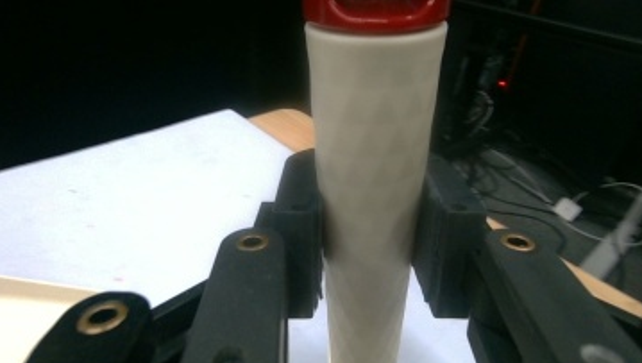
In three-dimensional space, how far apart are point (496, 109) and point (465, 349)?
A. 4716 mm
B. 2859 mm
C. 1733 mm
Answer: C
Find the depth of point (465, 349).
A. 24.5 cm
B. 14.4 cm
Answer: A
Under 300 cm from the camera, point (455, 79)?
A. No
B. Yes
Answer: B
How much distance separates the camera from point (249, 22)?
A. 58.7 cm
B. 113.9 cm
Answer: B
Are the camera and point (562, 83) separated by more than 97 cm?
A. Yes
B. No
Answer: A
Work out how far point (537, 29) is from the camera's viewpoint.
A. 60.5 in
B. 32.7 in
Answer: B
